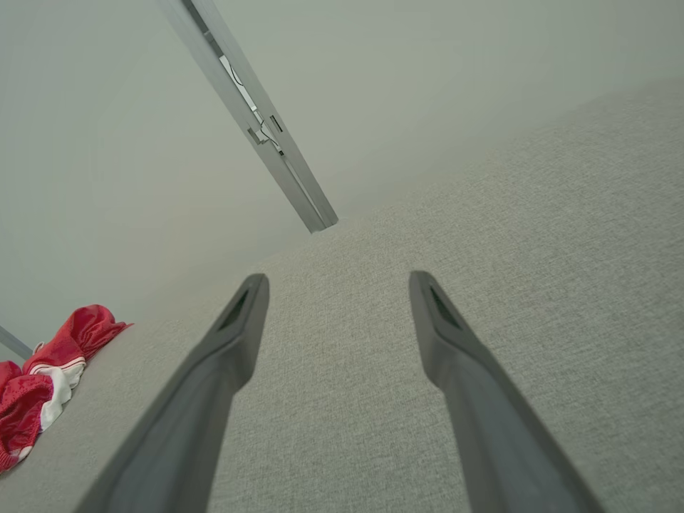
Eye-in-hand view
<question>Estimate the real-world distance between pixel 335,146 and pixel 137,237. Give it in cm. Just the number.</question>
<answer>52</answer>
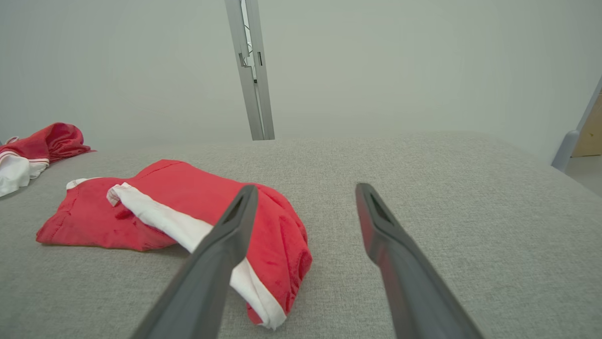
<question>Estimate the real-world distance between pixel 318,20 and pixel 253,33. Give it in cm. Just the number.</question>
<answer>17</answer>
